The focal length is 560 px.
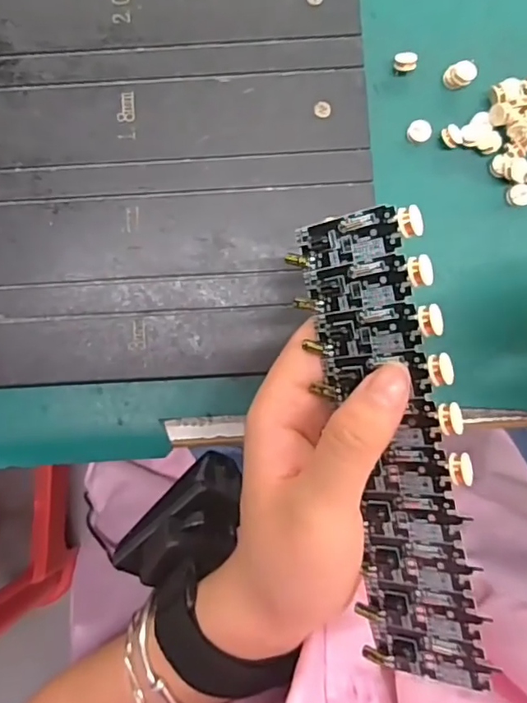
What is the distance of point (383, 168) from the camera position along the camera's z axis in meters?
0.267

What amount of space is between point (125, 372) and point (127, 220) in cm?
6.7

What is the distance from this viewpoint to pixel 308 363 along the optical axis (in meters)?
0.204

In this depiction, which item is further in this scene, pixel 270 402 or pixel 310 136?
pixel 310 136

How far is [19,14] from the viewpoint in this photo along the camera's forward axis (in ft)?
0.766

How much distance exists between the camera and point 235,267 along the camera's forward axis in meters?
0.244

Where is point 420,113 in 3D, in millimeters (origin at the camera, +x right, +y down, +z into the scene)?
(74, -114, 266)

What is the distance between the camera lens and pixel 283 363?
206mm

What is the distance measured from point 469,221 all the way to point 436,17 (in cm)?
10.1

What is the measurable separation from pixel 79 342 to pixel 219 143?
0.108 meters

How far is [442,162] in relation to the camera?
0.267m

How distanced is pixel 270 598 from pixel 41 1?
265mm

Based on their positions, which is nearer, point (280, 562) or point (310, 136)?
point (280, 562)

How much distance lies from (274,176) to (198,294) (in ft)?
0.207

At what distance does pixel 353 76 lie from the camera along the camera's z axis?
24.6cm

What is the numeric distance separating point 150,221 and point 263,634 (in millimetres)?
168

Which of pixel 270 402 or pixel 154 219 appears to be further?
pixel 154 219

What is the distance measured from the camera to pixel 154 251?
241 mm

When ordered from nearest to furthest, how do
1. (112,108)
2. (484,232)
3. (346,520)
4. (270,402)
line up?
(346,520)
(270,402)
(112,108)
(484,232)

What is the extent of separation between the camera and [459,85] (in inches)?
10.28

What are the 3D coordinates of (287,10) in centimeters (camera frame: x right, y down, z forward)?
(1.1, -15.6, 24.4)

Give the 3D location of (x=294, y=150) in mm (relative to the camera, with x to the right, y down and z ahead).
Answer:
(14, -91, 247)

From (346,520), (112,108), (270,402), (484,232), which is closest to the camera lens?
(346,520)
